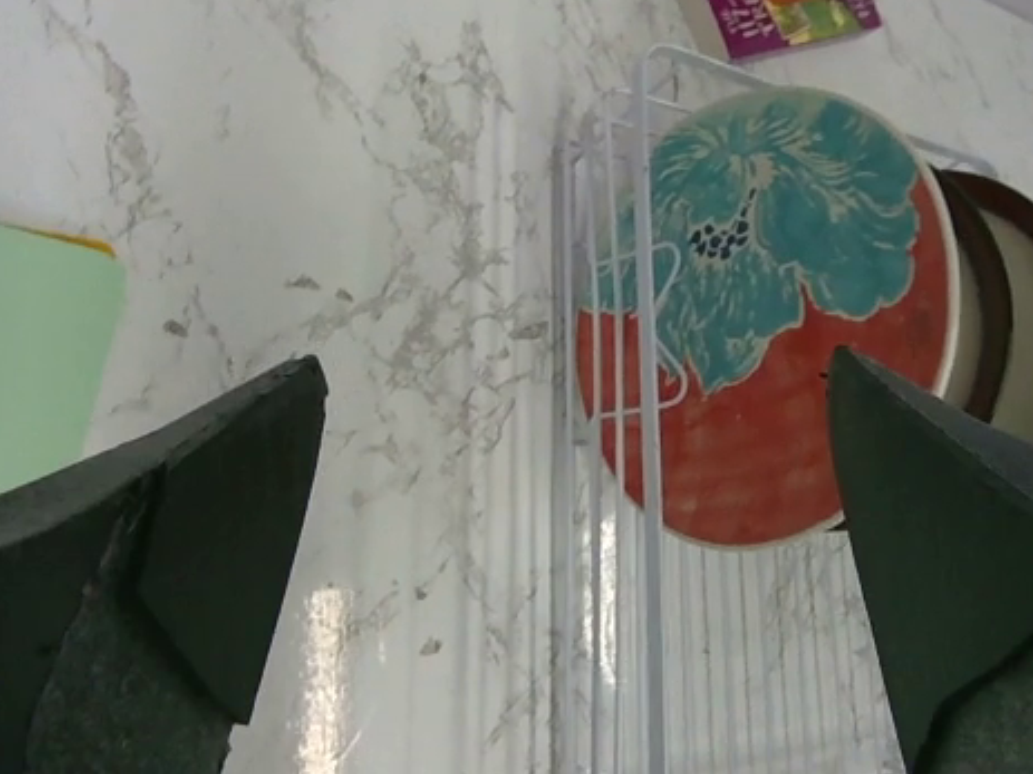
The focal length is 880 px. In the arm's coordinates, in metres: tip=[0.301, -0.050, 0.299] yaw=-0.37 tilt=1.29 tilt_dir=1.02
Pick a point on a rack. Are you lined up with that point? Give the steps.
Rack: at (717, 672)
Spot straight below the gripper: (225, 503)
Offset right in the image: about 0.280 m
Offset up in the image: about -0.081 m
Image right, in the arm's axes = (cos(yaw), sin(yaw)) = (cos(-0.37), sin(-0.37)) = (0.932, -0.362)
Image up, in the arm's axes = (-sin(yaw), cos(yaw)) = (0.362, 0.932)
Move = offset right * image right + offset up * image up = 0.280 * (0.932, -0.362) + (-0.081) * (0.362, 0.932) = (0.232, -0.177) m
Goal = tip + move = (0.301, -0.050) + (0.232, -0.177) = (0.533, -0.227) m
Length of the move = sqrt(0.232^2 + (-0.177)^2) = 0.292 m
Lined up (within 0.02 m)? 0.292 >= 0.02, so no
